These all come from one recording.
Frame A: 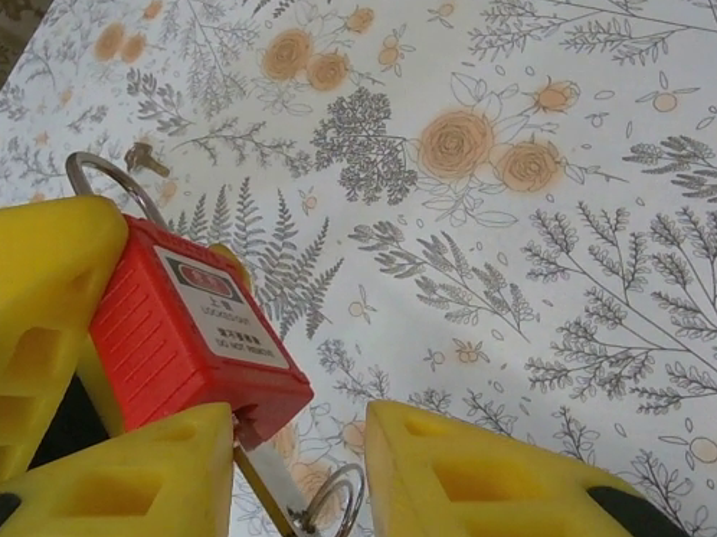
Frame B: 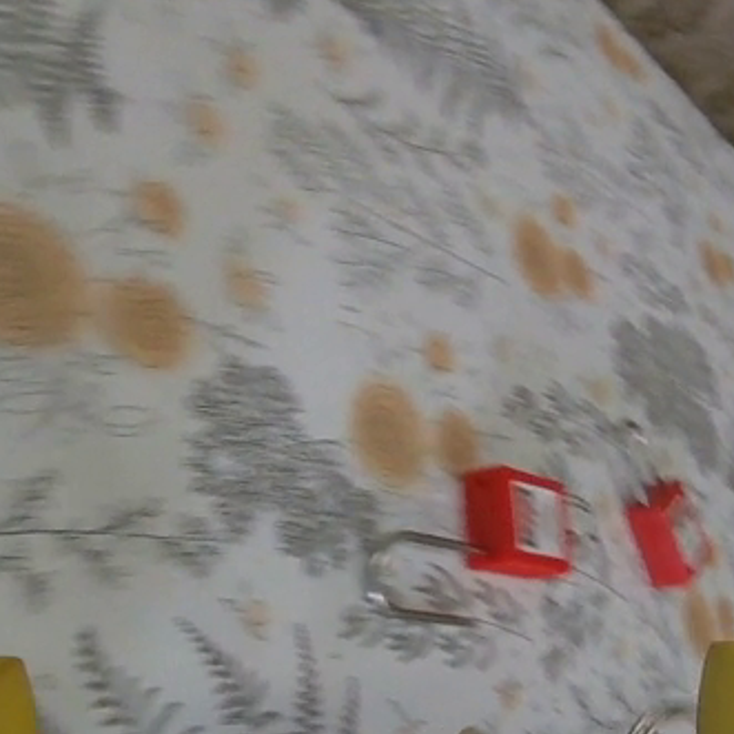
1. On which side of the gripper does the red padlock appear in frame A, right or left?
left
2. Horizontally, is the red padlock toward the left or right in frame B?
right
